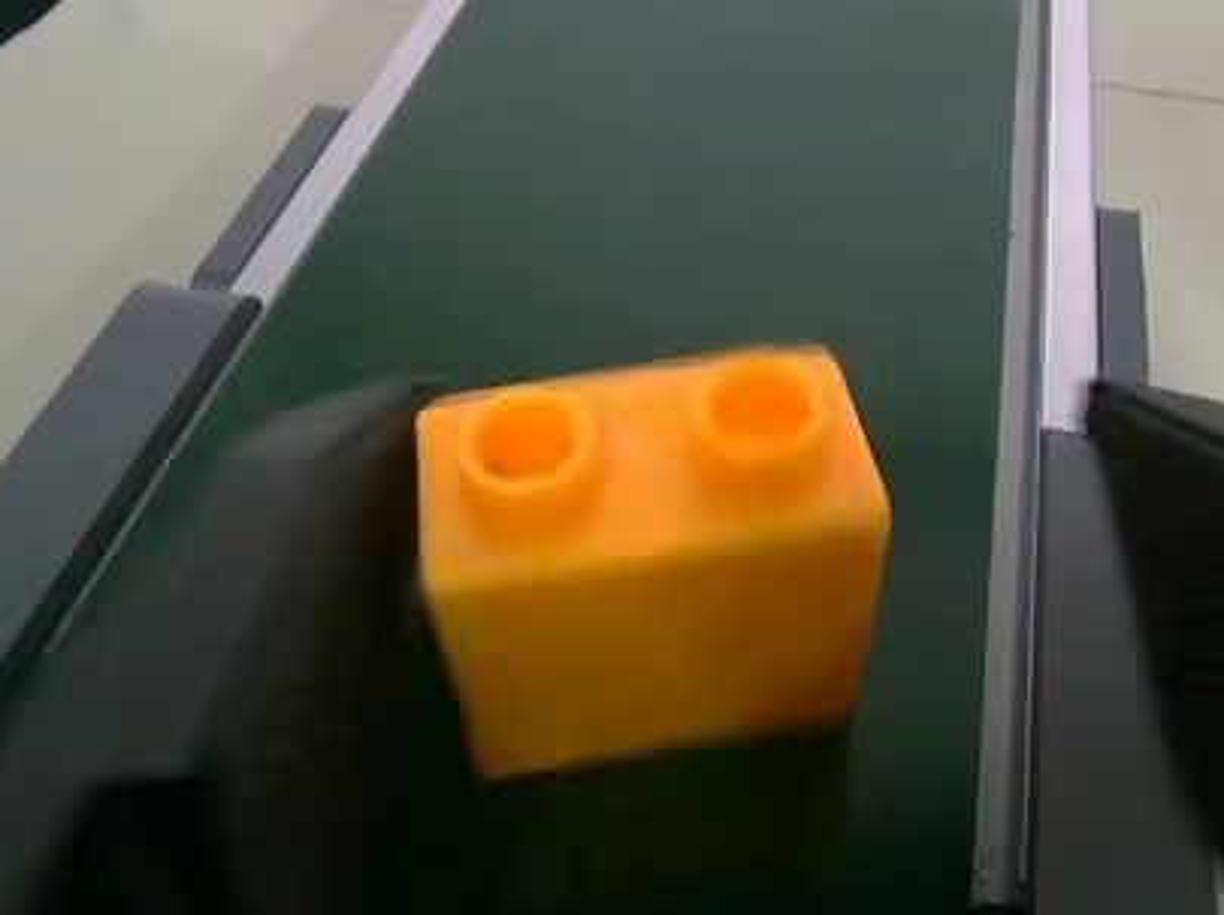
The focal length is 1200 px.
Query: Do you know how wide the yellow-orange block is?
Result: The yellow-orange block is roughly 1.3 in across.
Query: What's the depth of the yellow-orange block in this frame?
Result: The yellow-orange block appears at a camera distance of 3.2 in.
